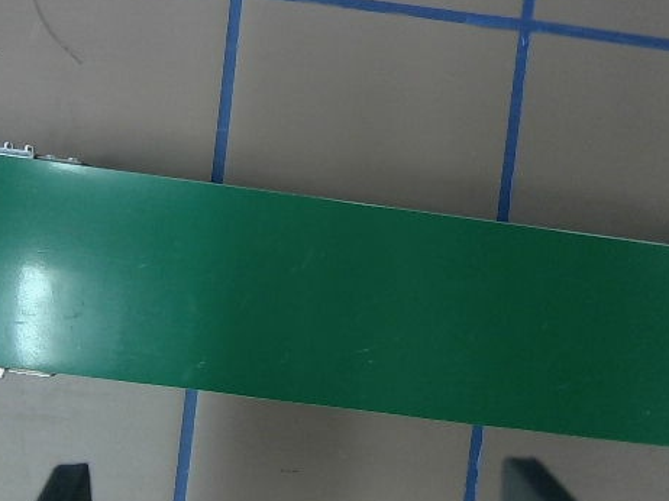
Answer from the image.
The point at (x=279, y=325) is 2.9 in above the work surface.
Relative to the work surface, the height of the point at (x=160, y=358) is 2.9 in.
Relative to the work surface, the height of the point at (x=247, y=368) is 2.9 in.
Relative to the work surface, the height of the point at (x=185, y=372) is 2.9 in.
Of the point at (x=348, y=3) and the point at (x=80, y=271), the point at (x=348, y=3) is lower.
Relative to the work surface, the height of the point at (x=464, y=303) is 3.0 in.
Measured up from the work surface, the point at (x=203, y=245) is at 2.9 in.
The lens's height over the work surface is 21.7 in.
